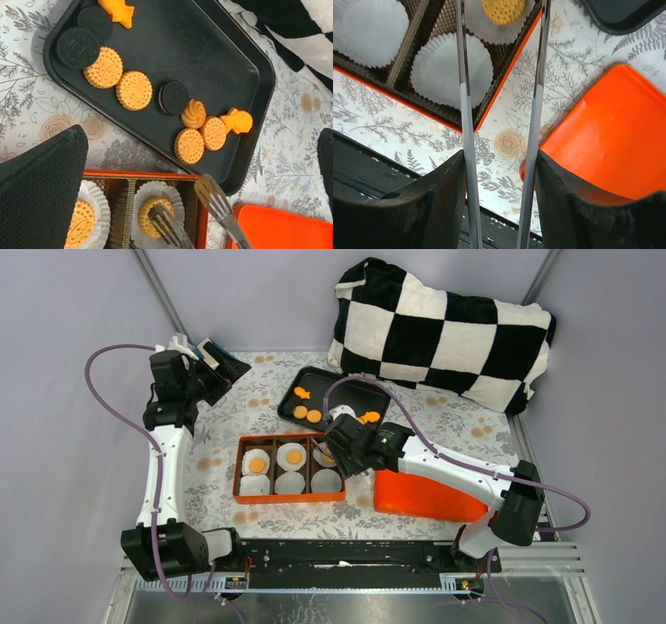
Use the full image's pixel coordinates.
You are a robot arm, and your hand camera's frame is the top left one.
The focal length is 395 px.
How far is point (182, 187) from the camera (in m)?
0.50
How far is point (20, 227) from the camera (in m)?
0.10
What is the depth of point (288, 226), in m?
0.69
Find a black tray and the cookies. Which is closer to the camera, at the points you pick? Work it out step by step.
Black tray: pixel (185, 33), depth ~ 55.7 cm
Cookies: pixel (135, 90), depth ~ 47.4 cm
Depths: 47.4 < 55.7
Closer: cookies
